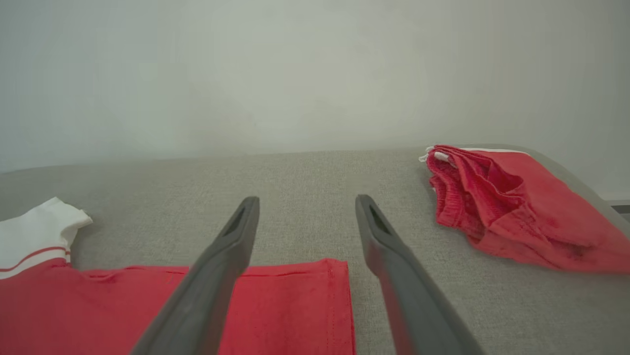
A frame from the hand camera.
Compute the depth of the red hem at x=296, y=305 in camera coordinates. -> 0.186 m
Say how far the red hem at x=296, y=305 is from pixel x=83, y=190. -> 0.358 m
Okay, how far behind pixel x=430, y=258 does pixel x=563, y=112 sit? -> 0.236 m
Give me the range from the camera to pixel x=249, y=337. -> 0.173 m
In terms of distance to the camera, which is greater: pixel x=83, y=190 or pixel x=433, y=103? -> Pixel x=433, y=103
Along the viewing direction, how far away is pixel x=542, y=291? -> 0.188 m
